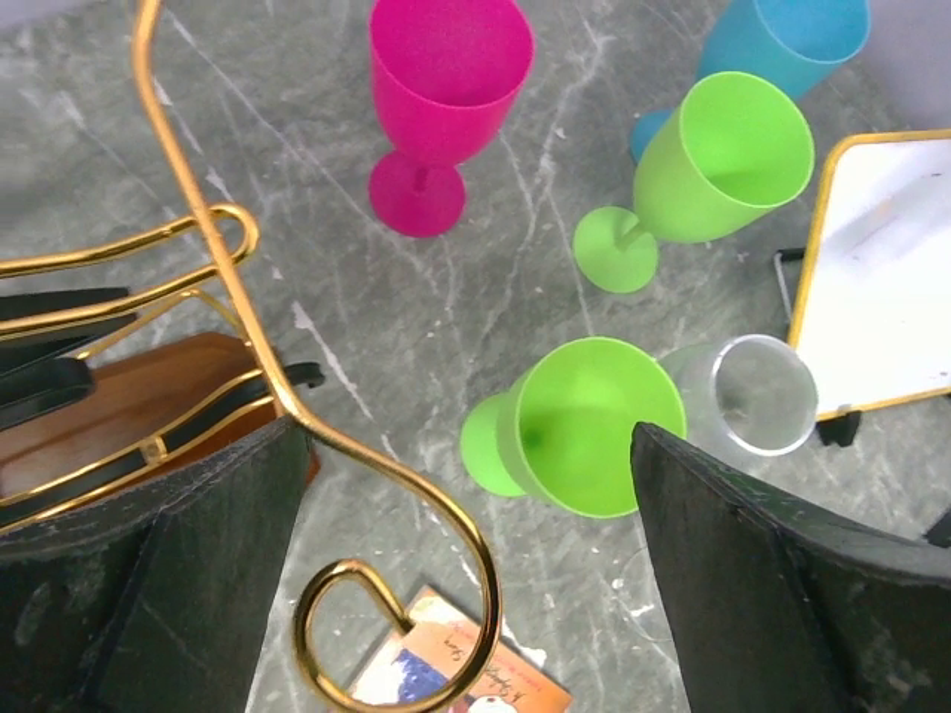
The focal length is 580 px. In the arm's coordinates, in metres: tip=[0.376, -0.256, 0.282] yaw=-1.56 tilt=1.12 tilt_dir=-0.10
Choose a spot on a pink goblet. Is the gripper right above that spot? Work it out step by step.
Pink goblet: pixel (450, 60)
Where the gripper would land: (398, 475)
Gap right in the picture ≈ 0.014 m
Gap up in the picture ≈ 0.238 m
Picture right, in the arm's axes = (cos(yaw), sin(yaw)) = (cos(-1.56), sin(-1.56)) = (0.011, -1.000)
Picture up, in the arm's axes = (-sin(yaw), cos(yaw)) = (1.000, 0.011)
Move = gap right · picture right + gap up · picture up = 0.014 · (0.011, -1.000) + 0.238 · (1.000, 0.011) = (0.238, -0.011) m
New position = tip + move = (0.376, -0.256) + (0.238, -0.011) = (0.614, -0.267) m
Distance to move = √(0.238² + (-0.011)²) = 0.238 m
Lined up (within 0.02 m)? 0.238 ≥ 0.02, so no
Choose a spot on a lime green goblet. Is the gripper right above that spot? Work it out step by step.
Lime green goblet: pixel (731, 156)
Where the gripper would land: (398, 475)
Gap right in the picture ≈ 0.197 m
Gap up in the picture ≈ 0.198 m
Picture right, in the arm's axes = (cos(yaw), sin(yaw)) = (cos(-1.56), sin(-1.56)) = (0.011, -1.000)
Picture up, in the arm's axes = (-sin(yaw), cos(yaw)) = (1.000, 0.011)
Move = gap right · picture right + gap up · picture up = 0.197 · (0.011, -1.000) + 0.198 · (1.000, 0.011) = (0.200, -0.195) m
New position = tip + move = (0.376, -0.256) + (0.200, -0.195) = (0.576, -0.451) m
Distance to move = √(0.200² + (-0.195)²) = 0.279 m
Lined up (within 0.02 m)? 0.279 ≥ 0.02, so no
